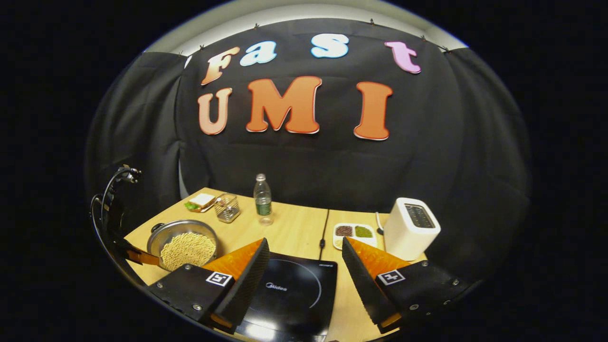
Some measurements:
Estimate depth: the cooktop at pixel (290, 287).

0.261m

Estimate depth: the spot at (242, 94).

0.563m

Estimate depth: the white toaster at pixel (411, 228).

0.281m

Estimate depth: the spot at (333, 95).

0.509m

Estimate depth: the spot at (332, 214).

0.610m

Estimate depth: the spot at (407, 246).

0.291m

